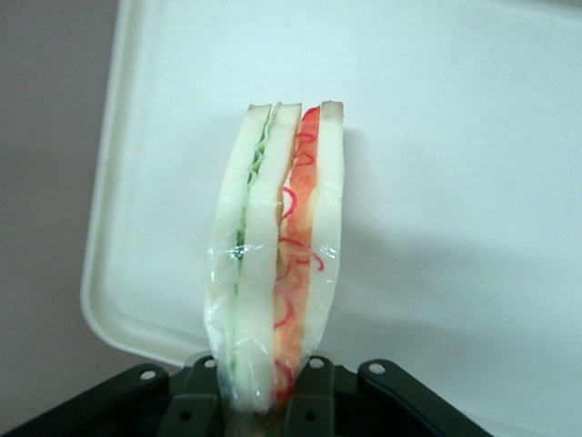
Estimate the distance from the camera to the sandwich seen at [277, 264].
I'd estimate 4.5 inches.
Tell me if the spot at pixel [406, 391] is farther away than the spot at pixel [182, 103]. Yes or no?
No
How far away does the spot at pixel [497, 62] sit from the point where this was shot?
The camera is 7.4 inches from the spot at pixel [497, 62].
From where this photo was taken, how far away is the spot at pixel [206, 245]?
It's 8.8 inches away.
